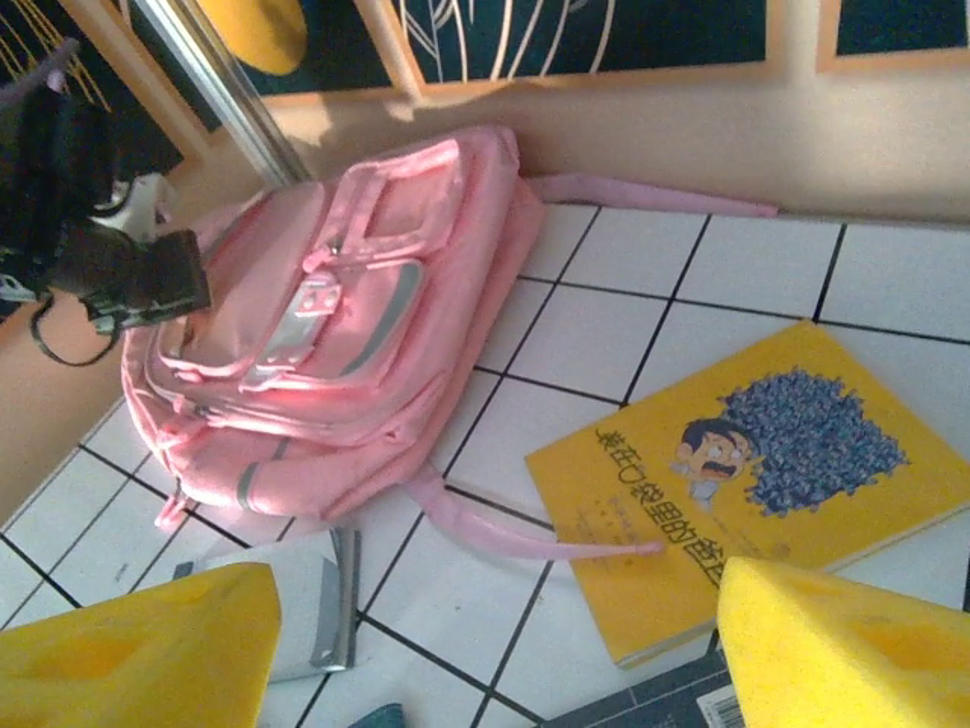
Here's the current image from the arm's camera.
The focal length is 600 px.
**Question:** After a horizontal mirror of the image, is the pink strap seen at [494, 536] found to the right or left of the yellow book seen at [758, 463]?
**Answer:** right

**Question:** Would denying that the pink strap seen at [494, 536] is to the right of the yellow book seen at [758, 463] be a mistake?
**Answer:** no

